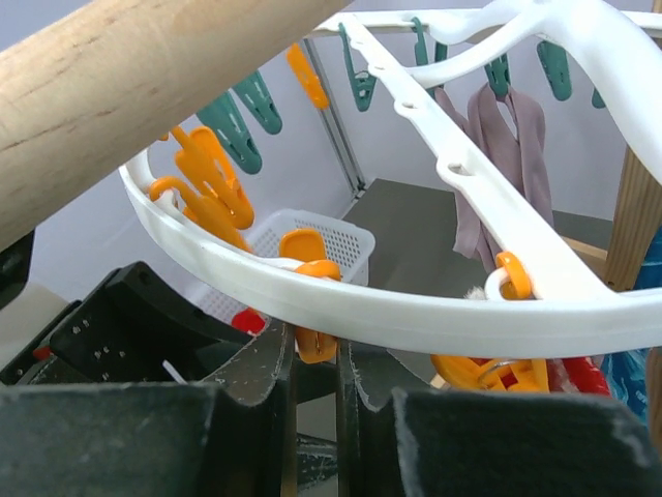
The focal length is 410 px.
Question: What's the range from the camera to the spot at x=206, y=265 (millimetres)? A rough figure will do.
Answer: 117

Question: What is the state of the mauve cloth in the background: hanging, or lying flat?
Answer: The mauve cloth is hanging from the white rack.

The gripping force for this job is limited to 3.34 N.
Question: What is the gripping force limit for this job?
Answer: The gripping force limit is 3.34 N.

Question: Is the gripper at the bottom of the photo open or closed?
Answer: Nearly closed

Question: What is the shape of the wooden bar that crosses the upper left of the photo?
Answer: Long and cylindrical

